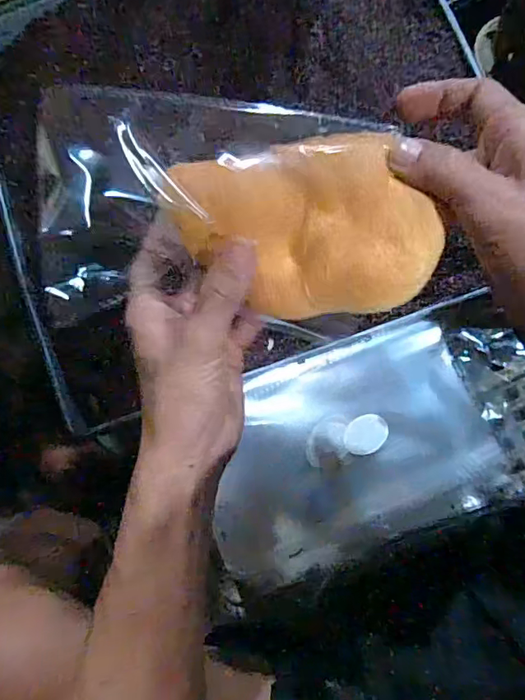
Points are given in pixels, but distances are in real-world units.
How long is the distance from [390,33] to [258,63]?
12.9 cm

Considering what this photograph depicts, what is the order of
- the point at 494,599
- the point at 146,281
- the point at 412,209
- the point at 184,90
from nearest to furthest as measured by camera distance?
the point at 412,209
the point at 146,281
the point at 494,599
the point at 184,90

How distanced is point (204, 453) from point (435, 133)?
0.671 feet

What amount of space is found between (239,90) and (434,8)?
0.21 metres

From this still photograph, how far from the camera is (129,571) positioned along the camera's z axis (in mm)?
260

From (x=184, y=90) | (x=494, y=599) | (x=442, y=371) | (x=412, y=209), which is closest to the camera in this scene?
(x=412, y=209)

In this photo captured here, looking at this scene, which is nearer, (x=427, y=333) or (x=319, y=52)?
(x=427, y=333)

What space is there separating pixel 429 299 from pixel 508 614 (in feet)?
0.83

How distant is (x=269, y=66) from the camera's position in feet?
1.62

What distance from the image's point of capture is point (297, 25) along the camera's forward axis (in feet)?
1.64

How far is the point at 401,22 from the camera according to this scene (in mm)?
499

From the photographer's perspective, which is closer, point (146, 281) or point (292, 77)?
point (146, 281)

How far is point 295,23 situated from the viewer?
1.639 ft

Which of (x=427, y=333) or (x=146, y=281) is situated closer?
(x=146, y=281)

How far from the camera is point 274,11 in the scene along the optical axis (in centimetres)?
50.3

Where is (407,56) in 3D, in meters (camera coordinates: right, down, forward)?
(0.137, -0.276, 0.489)

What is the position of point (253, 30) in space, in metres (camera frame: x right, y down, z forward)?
(-0.008, -0.308, 0.501)

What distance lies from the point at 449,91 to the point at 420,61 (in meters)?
0.28

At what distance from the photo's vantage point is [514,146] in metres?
0.23

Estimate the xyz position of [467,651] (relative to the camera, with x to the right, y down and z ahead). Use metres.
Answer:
(0.150, 0.220, 0.379)

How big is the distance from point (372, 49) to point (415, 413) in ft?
1.12

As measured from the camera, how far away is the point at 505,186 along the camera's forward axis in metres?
0.23

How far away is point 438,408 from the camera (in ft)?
1.43
